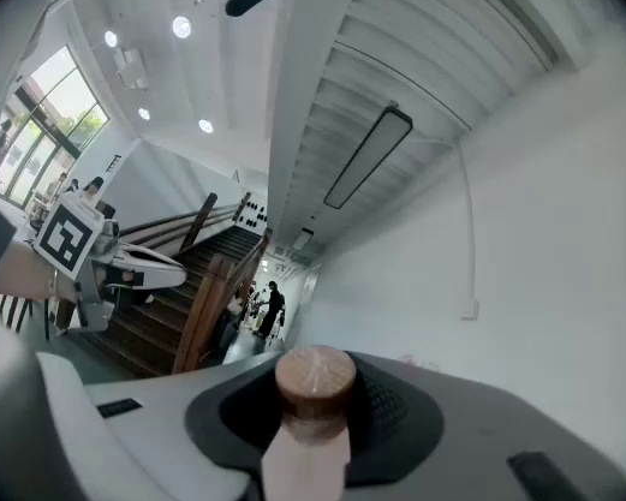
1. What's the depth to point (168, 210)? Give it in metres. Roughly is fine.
2.47 m
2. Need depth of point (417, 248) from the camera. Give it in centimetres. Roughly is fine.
121 cm
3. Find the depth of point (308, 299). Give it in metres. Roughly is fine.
3.88 m
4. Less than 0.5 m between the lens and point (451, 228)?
No
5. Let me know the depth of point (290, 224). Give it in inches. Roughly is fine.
145 in
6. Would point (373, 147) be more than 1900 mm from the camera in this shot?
No
